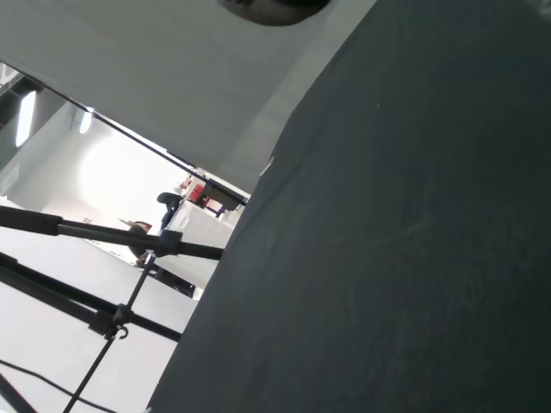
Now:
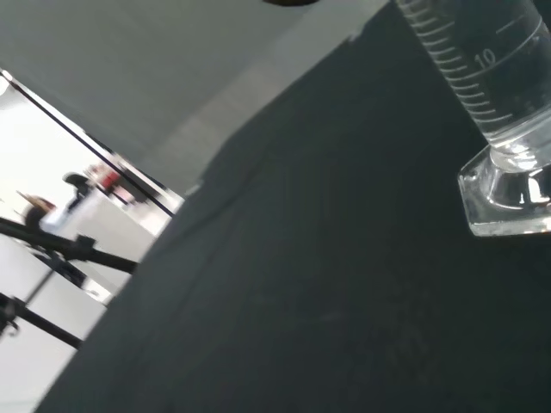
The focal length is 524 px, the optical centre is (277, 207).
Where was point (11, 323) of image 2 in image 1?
[121, 327]
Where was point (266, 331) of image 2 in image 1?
[348, 266]
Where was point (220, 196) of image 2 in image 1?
[291, 163]
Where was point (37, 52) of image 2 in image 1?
[107, 80]
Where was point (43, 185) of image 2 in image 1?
[141, 209]
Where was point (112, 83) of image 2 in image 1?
[180, 94]
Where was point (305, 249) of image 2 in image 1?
[378, 177]
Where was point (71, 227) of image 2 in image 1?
hidden
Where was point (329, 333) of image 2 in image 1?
[415, 245]
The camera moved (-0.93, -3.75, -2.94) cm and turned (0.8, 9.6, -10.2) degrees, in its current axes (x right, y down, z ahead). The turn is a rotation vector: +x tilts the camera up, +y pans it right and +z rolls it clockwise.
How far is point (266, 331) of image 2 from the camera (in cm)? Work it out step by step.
Same point in image 1: (348, 266)
Lens distortion: small
With the camera's turn undone = (348, 266) rotated by (-0.8, -9.6, 10.2) degrees = (248, 277)
Disparity in y = 277 - 331 = -54 px
Pixels from centre = 277 - 207 = 70 px
Depth = (focal length · move down - pixels from centre · move ahead) / disparity = (524 · (-3.75) - 70 · (-2.94)) / (-54) = (-1965 - (-205.8)) / (-54) = -1759.2 / (-54) = 32.6 cm
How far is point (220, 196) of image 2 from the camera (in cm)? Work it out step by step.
Same point in image 1: (291, 163)
Lens distortion: small
With the camera's turn undone = (291, 163) rotated by (-0.8, -9.6, 10.2) degrees = (210, 165)
Disparity in y = 165 - 196 = -31 px
Pixels from centre = 165 - 207 = -42 px
Depth = (focal length · move down - pixels from centre · move ahead) / disparity = (524 · (-3.75) - (-42) · (-2.94)) / (-31) = (-1965 - 123.48) / (-31) = -2088.48 / (-31) = 67.4 cm
